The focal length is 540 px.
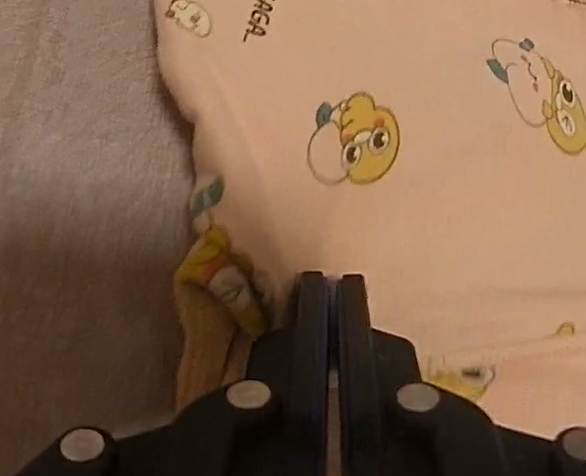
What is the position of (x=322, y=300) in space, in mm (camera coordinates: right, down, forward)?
(6, 12, 104)

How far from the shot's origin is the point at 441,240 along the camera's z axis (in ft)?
0.42

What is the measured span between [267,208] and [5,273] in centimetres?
6.3

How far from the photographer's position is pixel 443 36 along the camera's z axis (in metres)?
0.15

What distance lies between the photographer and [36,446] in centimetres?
9.9

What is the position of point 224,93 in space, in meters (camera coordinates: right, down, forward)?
(-0.017, -0.034, 0.123)

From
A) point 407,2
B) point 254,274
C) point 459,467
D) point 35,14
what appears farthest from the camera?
point 407,2

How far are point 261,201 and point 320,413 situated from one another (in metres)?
0.05

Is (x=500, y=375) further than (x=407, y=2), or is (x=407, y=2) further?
(x=407, y=2)

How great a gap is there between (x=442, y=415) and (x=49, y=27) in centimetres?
13.8

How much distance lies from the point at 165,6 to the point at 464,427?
0.12m

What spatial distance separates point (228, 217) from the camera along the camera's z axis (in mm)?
113

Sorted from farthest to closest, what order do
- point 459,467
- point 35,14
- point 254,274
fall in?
point 35,14 > point 254,274 > point 459,467

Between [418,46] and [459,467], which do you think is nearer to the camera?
[459,467]

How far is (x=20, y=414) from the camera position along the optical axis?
10.0cm

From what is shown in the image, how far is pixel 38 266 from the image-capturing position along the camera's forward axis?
112mm

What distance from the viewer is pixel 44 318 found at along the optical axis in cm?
10.9

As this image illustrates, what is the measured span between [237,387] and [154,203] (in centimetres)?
5.9

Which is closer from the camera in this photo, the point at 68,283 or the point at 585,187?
the point at 68,283

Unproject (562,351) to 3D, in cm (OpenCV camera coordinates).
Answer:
(7.5, 3.4, 13.5)

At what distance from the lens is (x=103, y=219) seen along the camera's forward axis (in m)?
0.12

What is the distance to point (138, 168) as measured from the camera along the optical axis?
4.98 inches

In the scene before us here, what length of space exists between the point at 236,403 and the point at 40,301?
58 millimetres
